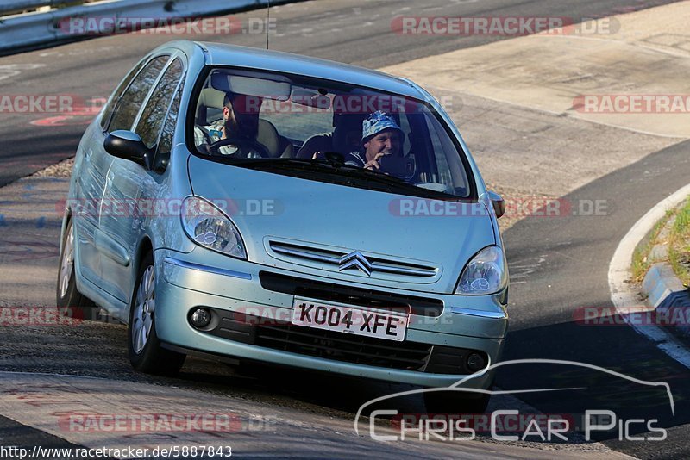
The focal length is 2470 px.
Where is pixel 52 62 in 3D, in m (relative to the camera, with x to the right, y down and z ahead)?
(-4.23, -2.42, 35.66)

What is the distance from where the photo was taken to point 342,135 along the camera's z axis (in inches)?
556

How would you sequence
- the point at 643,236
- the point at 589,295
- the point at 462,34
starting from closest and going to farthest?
the point at 589,295 < the point at 643,236 < the point at 462,34

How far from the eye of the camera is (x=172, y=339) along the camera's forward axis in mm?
11648

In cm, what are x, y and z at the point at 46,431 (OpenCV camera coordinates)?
(-113, 76, 936)

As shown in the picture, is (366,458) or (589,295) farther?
(589,295)

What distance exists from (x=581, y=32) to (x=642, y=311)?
25.8m

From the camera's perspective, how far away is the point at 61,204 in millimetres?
22453

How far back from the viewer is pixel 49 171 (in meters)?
24.5

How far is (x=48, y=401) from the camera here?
33.7 feet

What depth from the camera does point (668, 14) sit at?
47.6m

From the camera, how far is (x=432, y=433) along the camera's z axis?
12.3 meters

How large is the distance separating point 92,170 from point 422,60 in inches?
936

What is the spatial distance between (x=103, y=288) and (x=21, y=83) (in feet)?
61.7

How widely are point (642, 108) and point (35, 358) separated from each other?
23844 millimetres

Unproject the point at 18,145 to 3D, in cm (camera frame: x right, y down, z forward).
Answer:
(-346, -90, 2619)

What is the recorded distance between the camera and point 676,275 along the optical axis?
783 inches

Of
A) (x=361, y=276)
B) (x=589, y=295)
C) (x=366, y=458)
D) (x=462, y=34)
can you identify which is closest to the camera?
(x=366, y=458)

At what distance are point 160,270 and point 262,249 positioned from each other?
1.74 ft

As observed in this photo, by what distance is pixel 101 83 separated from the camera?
3319 cm

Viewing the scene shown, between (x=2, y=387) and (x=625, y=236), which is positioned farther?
(x=625, y=236)

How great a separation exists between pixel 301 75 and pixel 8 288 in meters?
3.21
